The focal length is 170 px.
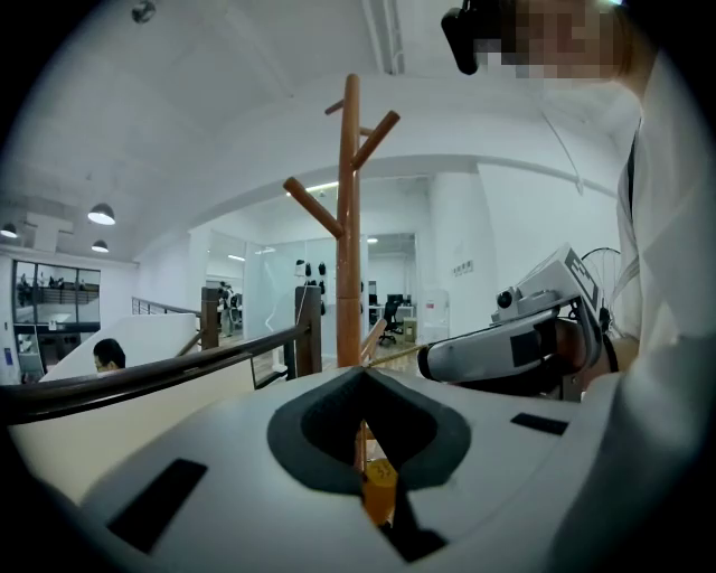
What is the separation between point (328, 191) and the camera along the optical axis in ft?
9.370

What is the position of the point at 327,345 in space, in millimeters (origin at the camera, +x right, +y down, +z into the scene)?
(-647, 1193, 3190)

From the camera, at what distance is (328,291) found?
3245 millimetres

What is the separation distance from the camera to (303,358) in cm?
114.3

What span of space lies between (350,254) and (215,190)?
2.351 metres

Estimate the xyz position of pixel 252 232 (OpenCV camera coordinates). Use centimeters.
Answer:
(-240.0, -117.6, 330.3)

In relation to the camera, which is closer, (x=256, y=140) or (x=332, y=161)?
(x=332, y=161)

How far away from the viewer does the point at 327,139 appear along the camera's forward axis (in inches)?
45.22

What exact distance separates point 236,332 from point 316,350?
4.621 meters

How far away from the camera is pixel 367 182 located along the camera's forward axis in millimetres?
3133

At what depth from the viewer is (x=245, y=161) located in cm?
136.0

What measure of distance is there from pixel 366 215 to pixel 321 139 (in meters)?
2.066

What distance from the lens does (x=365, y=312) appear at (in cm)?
306.1

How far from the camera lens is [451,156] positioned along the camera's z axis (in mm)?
936

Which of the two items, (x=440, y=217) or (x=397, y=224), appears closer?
(x=440, y=217)

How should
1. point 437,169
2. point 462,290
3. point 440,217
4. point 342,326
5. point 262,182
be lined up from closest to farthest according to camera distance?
point 342,326, point 437,169, point 262,182, point 462,290, point 440,217

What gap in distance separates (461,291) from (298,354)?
159.6 cm
